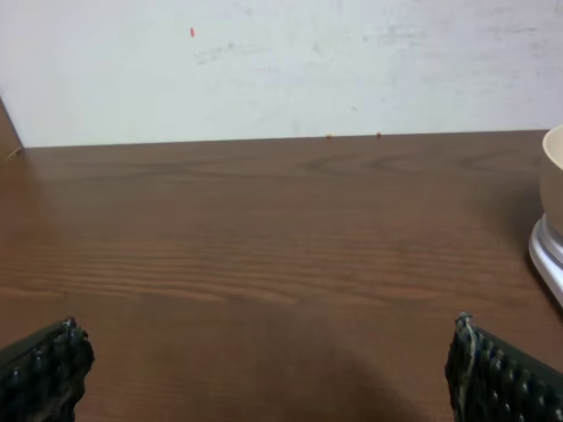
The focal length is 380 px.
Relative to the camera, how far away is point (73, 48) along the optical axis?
566 millimetres

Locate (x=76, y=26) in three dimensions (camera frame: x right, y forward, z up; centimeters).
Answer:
(-30.1, 54.8, 27.2)

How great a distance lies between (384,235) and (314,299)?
0.111m

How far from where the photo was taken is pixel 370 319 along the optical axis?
0.295 m

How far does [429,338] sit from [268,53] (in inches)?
17.13

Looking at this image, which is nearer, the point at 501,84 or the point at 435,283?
the point at 435,283

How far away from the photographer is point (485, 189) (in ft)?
1.445

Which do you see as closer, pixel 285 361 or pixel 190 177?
pixel 285 361

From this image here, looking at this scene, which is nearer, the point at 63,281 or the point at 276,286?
the point at 276,286

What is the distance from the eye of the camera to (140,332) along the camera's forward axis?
299mm

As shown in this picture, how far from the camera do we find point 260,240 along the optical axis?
0.389m

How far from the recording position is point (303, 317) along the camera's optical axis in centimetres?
30.1

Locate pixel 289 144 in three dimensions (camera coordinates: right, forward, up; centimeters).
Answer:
(1.1, 58.6, 10.2)

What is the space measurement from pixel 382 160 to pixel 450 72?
6.34 inches

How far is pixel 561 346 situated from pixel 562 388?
0.253 m

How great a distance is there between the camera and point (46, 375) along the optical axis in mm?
79

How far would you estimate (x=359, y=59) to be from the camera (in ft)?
1.766
